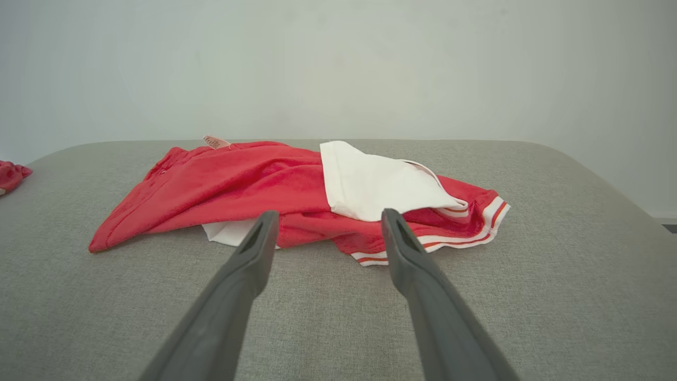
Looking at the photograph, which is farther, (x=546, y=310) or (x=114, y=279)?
(x=114, y=279)

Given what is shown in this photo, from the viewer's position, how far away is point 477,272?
0.733ft

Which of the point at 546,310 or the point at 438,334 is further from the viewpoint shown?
the point at 546,310

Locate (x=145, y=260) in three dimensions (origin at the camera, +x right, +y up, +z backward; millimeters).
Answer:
(-186, -49, -245)

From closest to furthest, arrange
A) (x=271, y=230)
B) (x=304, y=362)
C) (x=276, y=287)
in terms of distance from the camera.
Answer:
(x=271, y=230), (x=304, y=362), (x=276, y=287)

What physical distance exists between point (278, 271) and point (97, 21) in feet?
2.49

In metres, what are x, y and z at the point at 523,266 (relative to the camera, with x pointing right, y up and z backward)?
(0.165, -0.050, -0.227)

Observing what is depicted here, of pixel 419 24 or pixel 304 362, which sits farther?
pixel 419 24

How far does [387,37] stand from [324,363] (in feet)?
1.88

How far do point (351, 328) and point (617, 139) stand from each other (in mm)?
771

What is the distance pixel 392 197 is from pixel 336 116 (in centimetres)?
43.8

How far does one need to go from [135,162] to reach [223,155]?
0.748 ft

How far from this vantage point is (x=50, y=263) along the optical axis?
0.25m

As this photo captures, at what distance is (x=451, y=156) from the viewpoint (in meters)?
0.40

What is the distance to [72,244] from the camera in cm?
26.6

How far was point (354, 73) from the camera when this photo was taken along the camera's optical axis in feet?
1.83

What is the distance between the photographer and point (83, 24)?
0.55 metres

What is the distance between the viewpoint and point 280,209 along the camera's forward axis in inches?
8.75

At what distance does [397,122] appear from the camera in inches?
23.82

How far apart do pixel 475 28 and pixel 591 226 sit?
42.9 cm

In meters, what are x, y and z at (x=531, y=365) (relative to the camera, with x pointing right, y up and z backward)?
(0.132, -0.107, -0.171)

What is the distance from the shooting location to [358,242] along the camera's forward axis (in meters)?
0.22

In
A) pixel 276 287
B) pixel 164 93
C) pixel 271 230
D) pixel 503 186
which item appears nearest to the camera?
pixel 271 230
